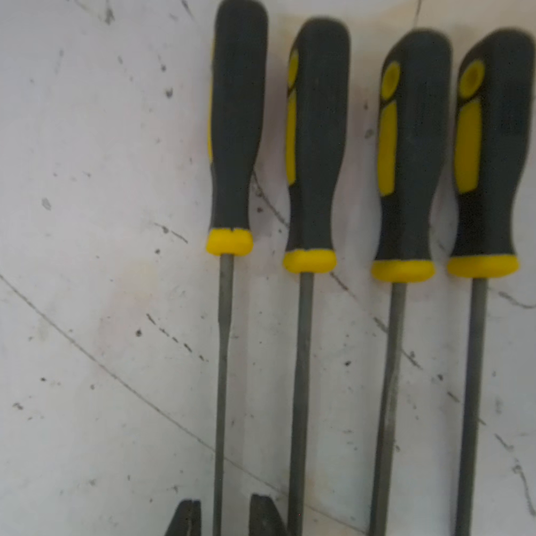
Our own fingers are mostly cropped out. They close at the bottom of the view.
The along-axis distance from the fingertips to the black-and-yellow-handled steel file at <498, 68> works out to 5.0 cm.
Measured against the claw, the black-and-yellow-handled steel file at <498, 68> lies right.
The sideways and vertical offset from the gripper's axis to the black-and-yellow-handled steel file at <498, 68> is 7.3 cm right and 10.0 cm up.
